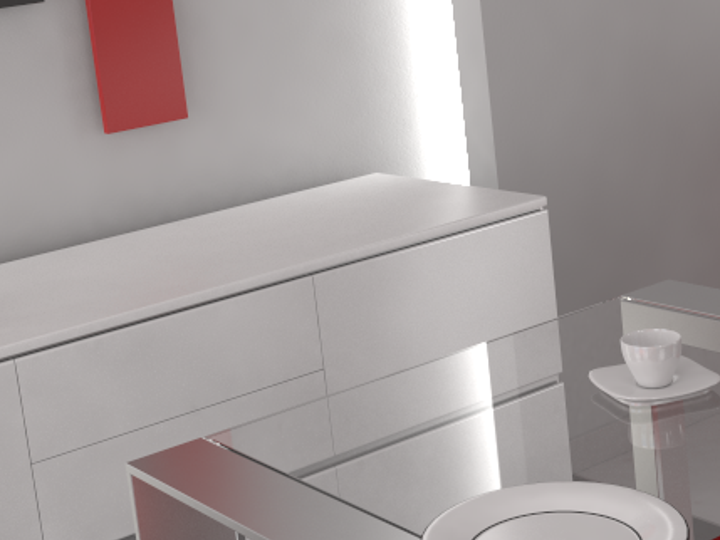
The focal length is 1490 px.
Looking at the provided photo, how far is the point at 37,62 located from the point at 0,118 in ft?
0.47

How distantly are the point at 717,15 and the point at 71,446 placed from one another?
2319 mm

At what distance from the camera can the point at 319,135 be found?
3.60 meters

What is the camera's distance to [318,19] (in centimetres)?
355

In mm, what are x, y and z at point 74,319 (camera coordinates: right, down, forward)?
(-494, 85, 2583)

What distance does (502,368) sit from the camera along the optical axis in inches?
66.5

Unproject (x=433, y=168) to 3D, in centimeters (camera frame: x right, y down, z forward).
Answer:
(19, -26, 382)

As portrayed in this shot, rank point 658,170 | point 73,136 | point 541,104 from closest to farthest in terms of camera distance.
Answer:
point 73,136 < point 541,104 < point 658,170

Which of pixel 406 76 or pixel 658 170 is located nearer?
pixel 406 76

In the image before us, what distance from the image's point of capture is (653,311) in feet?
6.02

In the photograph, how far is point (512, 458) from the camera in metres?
1.42

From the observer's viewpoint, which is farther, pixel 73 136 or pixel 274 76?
pixel 274 76

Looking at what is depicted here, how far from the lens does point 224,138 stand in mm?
3443

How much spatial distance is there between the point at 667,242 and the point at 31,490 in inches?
82.8

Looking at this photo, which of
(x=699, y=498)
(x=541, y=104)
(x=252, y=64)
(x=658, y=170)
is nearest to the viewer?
(x=699, y=498)

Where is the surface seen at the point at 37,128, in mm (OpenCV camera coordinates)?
(-691, -304, 3171)

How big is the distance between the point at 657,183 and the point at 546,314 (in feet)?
3.20

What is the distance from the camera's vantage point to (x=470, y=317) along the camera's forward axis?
120 inches

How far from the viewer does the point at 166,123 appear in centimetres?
335

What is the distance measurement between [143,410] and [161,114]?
87 cm

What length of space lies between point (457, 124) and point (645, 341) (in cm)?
230

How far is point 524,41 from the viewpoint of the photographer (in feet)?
12.0

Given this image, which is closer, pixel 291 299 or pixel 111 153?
pixel 291 299
